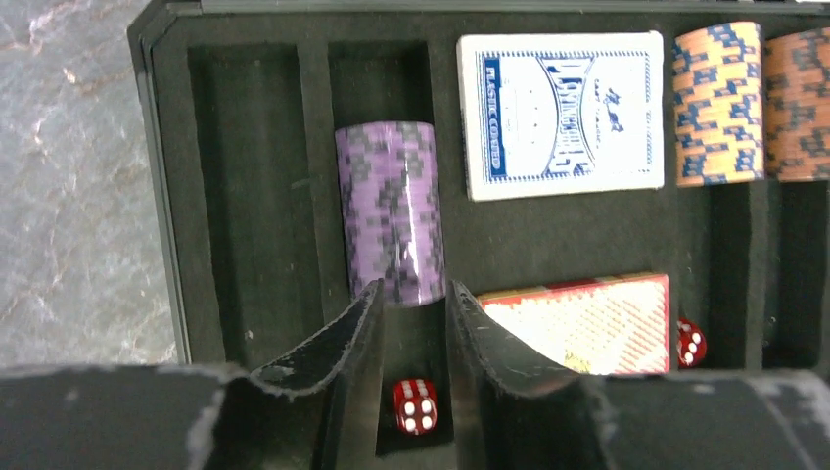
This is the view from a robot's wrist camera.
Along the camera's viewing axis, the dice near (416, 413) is 0.188 metres out.
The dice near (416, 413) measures 0.018 metres across.
